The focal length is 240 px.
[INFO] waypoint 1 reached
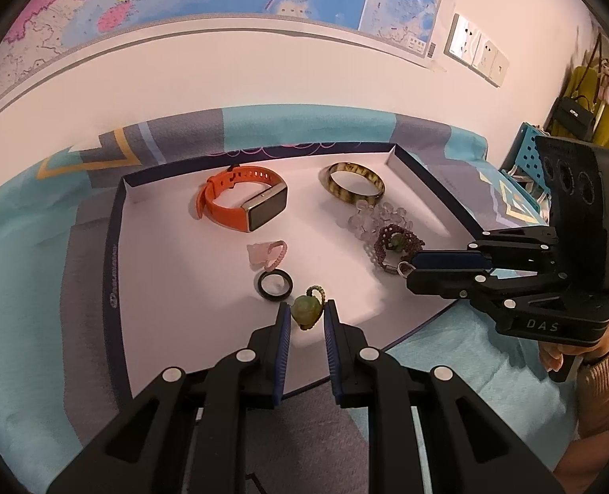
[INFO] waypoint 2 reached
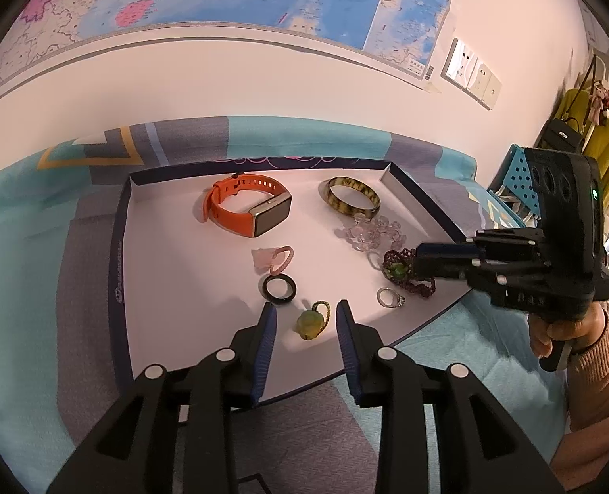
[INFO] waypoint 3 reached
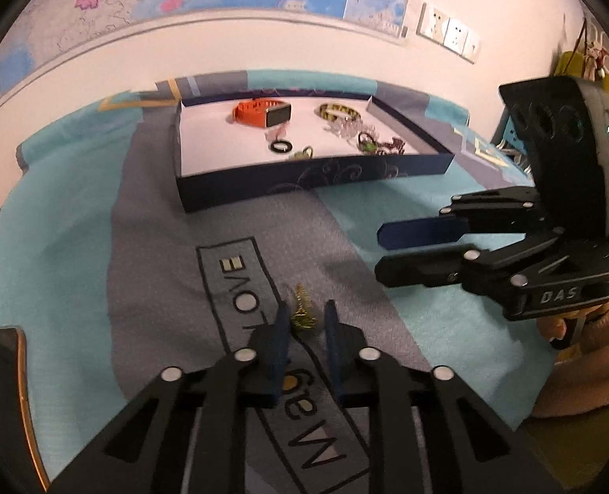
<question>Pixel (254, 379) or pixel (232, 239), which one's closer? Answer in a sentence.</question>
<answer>I'd say pixel (254, 379).</answer>
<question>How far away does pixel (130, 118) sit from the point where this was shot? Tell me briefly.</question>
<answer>259 millimeters.</answer>
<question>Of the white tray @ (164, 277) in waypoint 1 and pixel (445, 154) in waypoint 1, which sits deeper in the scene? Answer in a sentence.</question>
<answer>It would be pixel (445, 154) in waypoint 1.</answer>
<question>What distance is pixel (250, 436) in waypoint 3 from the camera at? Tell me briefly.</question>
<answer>Roughly 86 millimeters.</answer>
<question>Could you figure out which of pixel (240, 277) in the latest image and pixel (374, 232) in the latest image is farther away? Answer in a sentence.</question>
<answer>Pixel (374, 232) in the latest image is further.</answer>
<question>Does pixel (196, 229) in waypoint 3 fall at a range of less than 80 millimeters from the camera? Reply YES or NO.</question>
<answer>NO</answer>
